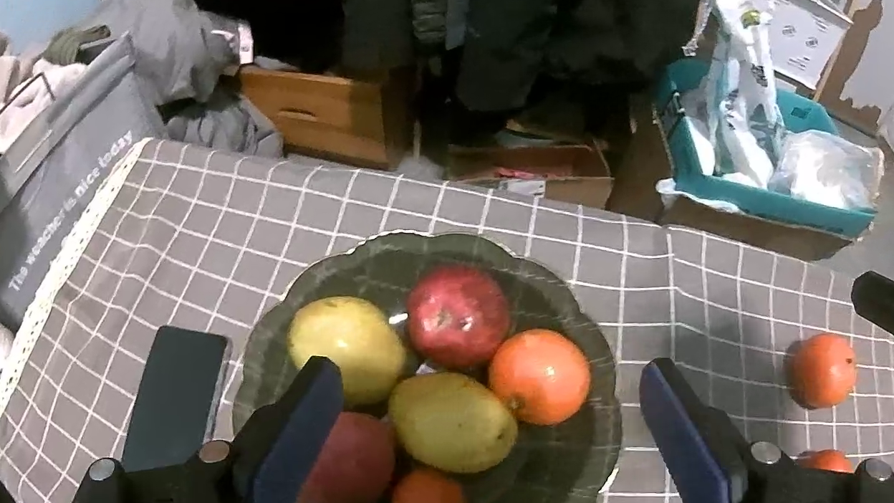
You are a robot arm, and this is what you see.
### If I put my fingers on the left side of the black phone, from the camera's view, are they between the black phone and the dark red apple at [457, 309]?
No.

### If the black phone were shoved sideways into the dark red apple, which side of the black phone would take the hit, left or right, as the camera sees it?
Right.

